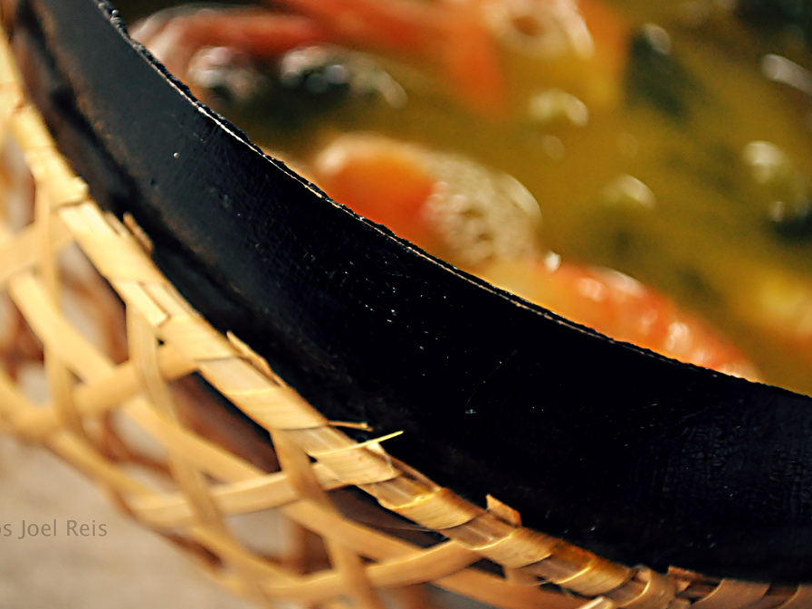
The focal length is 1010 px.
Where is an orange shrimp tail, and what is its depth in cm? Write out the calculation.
Location: (622, 311)
Edge pixels: (496, 263), (756, 371)
Span in pixels = √((756 − 496)² + (371 − 263)²) = 282 px
Real span ≈ 2.8 cm
Depth = focal length × real span ÷ span in pixels = 1010 × 2.8 ÷ 282 = 10.0 cm
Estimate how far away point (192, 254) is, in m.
0.08
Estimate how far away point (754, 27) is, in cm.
13.3
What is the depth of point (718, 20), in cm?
13.2
